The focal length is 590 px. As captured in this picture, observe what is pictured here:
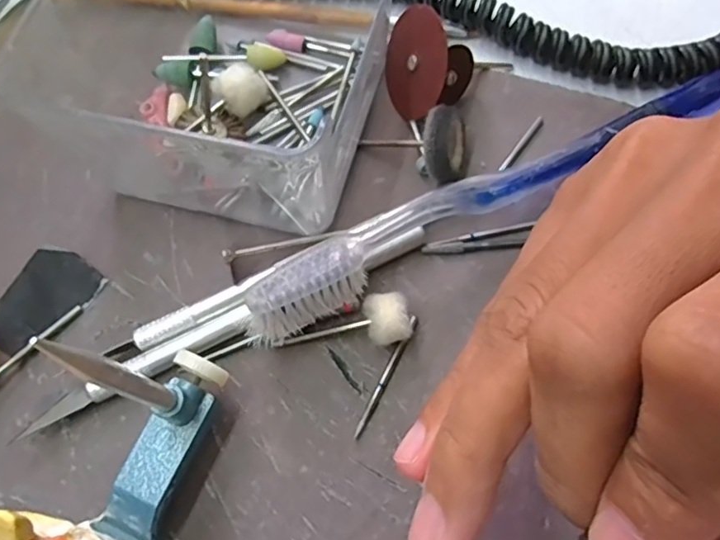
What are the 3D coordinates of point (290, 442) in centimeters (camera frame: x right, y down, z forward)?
(-2.1, 5.2, 17.6)

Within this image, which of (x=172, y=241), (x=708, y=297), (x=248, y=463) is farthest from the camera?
(x=172, y=241)

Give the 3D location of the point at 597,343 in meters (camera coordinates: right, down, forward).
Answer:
(0.037, 0.011, 0.092)

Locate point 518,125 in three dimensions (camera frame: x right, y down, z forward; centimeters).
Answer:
(5.8, -5.3, 21.5)

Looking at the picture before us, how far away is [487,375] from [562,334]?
0.073 feet

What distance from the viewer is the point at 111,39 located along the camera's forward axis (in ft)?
0.77

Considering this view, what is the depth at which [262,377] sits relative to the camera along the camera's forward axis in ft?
0.60

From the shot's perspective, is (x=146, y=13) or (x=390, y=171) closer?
(x=390, y=171)

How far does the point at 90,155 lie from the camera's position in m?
0.22

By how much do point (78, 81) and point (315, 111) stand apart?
0.10 meters

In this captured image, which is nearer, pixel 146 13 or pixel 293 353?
pixel 293 353

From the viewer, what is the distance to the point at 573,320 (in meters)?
0.10

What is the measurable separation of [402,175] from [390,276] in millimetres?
39

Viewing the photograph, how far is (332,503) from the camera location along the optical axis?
0.17 meters

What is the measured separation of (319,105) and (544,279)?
0.419ft

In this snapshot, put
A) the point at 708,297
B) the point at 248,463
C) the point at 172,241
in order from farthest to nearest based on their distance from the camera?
the point at 172,241
the point at 248,463
the point at 708,297

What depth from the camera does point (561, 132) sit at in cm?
21.3

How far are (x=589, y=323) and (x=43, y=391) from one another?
0.552 ft

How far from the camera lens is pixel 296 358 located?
0.608 feet

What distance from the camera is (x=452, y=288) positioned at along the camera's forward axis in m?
0.19

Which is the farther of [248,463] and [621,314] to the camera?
[248,463]

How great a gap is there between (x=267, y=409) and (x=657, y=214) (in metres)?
0.12

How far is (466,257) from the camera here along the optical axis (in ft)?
0.64
